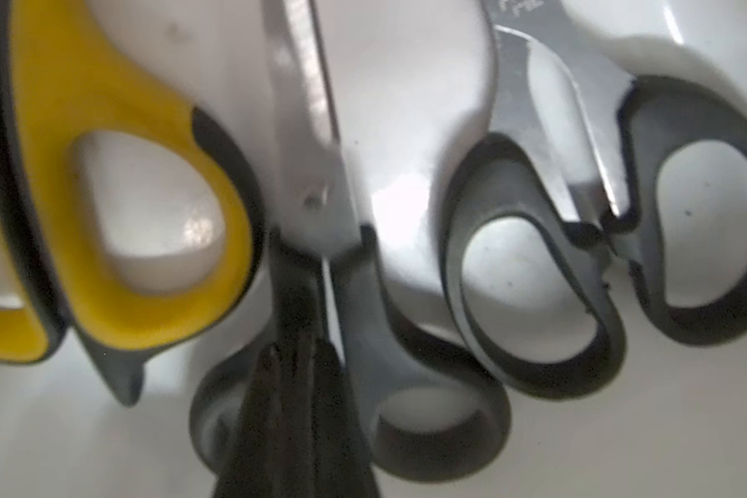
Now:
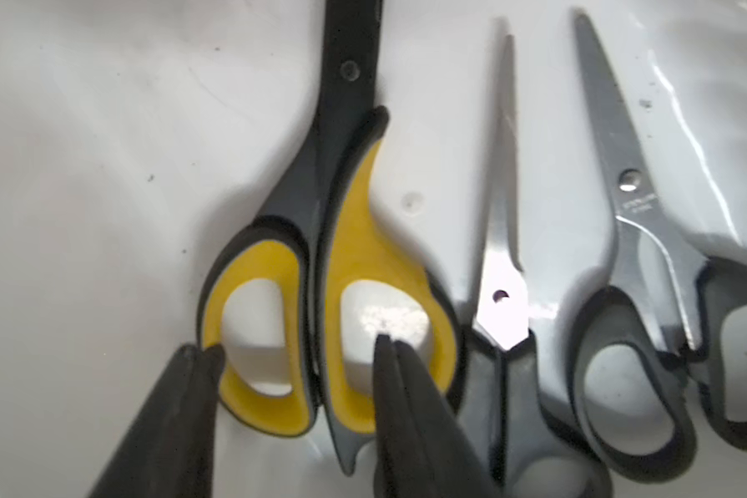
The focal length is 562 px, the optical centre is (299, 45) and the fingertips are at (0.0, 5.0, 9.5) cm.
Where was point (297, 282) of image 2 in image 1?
out of view
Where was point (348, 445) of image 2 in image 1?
[120, 368]
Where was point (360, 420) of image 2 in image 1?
[129, 335]
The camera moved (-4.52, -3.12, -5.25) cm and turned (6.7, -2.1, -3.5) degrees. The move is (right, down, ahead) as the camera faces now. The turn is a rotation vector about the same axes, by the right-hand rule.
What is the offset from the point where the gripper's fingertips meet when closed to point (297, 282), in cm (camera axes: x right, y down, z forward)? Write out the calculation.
Same point in image 1: out of view, so can't triangulate
Depth by eye ≈ 14.3 cm
Right of the camera ≈ 0.0 cm
Down from the camera ≈ 5.6 cm
Offset = (right, down, depth) − fingertips = (0.0, 5.6, 14.3) − (0.0, 5.0, 9.5) = (0.0, 0.6, 4.8) cm
Would the fingertips close on that exact spot? no
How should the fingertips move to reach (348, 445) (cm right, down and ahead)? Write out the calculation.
Same point in image 1: (120, 368)
Lens distortion: small
Without the rotation = (120, 368) rotated by (-6.7, 2.1, 3.5) degrees = (107, 445)
Disparity in x = 107 − 348 = -241 px
Pixels from centre = 107 − 299 = -192 px
Depth = (focal length × move right − pixels from centre × move ahead) / disparity = (562 × (-4.52) − (-192) × (-5.25)) / (-241) = (-2540.24 − 1008) / (-241) = -3548.24 / (-241) = 14.7 cm
Right of the camera ≈ 1.3 cm
Down from the camera ≈ 9.8 cm
Offset = (right, down, depth) − fingertips = (1.3, 9.8, 14.7) − (0.0, 5.0, 9.5) = (1.3, 4.8, 5.2) cm
Would the fingertips close on that exact spot? no
